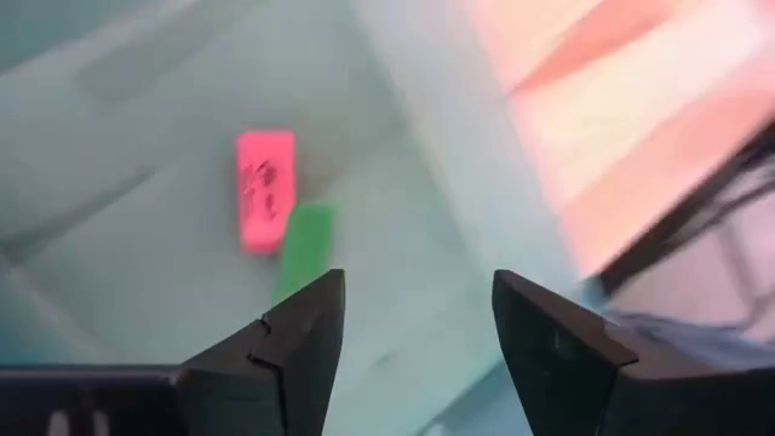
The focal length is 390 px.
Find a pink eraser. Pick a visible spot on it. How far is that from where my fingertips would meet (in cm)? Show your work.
Where the fingertips would meet: at (426, 290), depth ≈ 11.0 cm
Pink eraser: at (265, 189), depth ≈ 16.8 cm
Forward = object depth − fingertip depth = 16.8 − 11.0 = 5.8 cm
Right of the fingertips ≈ -6.3 cm
Down from the fingertips ≈ -3.3 cm
Distance = √(forward² + right² + down²) = √(5.8² + (-6.3)² + (-3.3)²) = 9.2 cm
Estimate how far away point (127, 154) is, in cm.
15.9
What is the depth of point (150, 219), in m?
0.167
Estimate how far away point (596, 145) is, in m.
0.232
